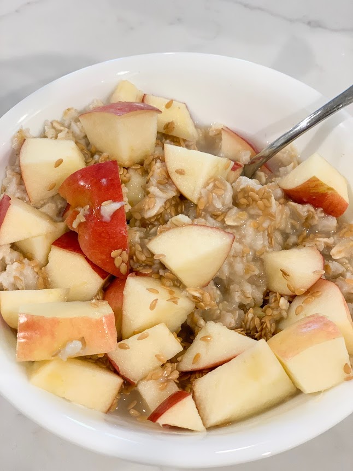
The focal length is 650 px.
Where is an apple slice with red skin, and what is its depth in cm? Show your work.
Pixel: (95, 216)
Edge pixels: (88, 167), (112, 274)
Size in pixels = sqrt((112 - 88)**2 + (274 - 167)**2) = 110 px
Physical size ~ 4.1 cm
Distance from the camera = focal length * physical size / size in pixels = 650 * 4.1 / 110 = 24.2 cm
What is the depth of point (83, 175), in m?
0.244
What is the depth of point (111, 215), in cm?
24.0
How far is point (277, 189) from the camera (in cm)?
26.1
